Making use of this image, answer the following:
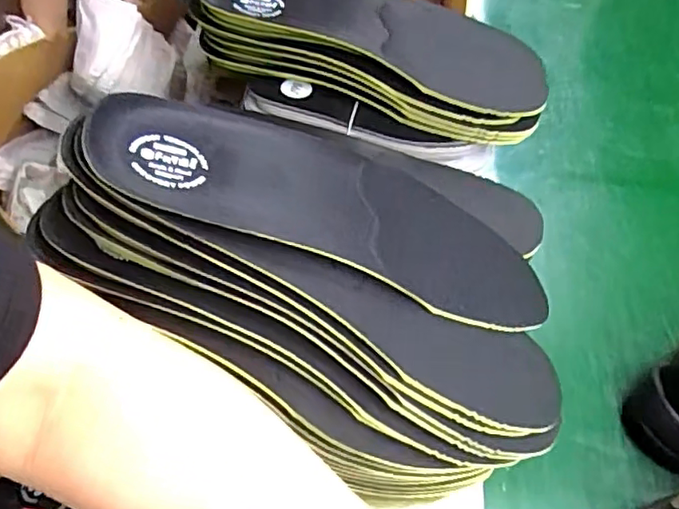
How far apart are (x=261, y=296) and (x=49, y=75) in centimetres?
93.3

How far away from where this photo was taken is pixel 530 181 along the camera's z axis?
654 mm

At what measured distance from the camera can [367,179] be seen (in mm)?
411

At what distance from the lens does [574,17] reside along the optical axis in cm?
83.8

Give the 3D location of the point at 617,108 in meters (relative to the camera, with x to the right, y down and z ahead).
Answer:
(0.328, -0.172, 0.733)

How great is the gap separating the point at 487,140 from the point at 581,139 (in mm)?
215

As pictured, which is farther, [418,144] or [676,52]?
[676,52]

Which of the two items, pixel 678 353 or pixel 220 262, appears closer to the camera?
pixel 220 262

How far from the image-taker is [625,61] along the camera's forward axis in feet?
2.621

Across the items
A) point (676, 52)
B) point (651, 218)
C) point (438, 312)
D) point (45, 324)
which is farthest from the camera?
point (676, 52)

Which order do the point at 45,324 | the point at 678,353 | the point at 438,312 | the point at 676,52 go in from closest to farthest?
the point at 45,324 → the point at 438,312 → the point at 678,353 → the point at 676,52

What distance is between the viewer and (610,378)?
516 mm

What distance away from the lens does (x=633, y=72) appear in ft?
2.573

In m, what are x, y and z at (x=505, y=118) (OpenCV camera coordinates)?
(0.136, -0.112, 0.513)

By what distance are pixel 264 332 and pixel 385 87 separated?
25.4 centimetres

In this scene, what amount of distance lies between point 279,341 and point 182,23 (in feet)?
3.080

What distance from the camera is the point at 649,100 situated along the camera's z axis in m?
0.738

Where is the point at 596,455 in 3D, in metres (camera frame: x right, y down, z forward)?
(0.197, 0.154, 0.477)

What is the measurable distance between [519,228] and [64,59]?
0.903 metres

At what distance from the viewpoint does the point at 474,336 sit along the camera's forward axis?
0.399 metres

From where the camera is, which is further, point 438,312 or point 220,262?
point 438,312

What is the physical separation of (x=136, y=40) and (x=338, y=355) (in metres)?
0.914

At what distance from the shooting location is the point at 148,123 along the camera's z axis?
34.9 centimetres
